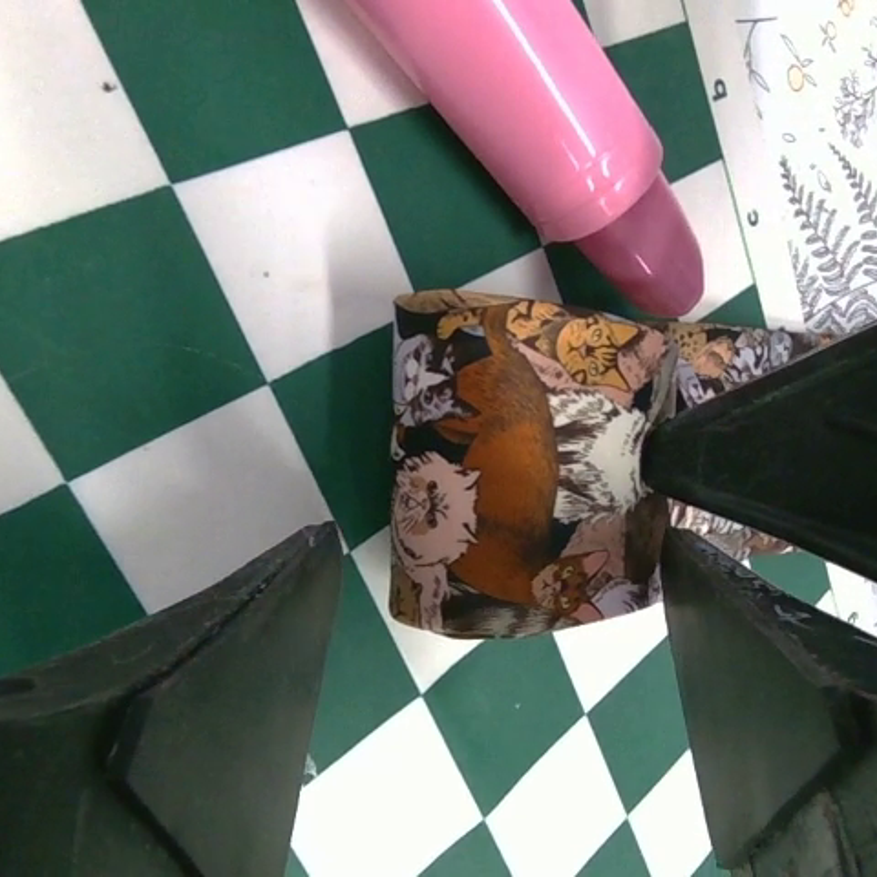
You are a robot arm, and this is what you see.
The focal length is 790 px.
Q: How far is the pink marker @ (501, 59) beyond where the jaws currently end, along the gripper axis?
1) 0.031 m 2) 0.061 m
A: 2) 0.061 m
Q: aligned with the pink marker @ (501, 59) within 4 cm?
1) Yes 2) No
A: 2) No
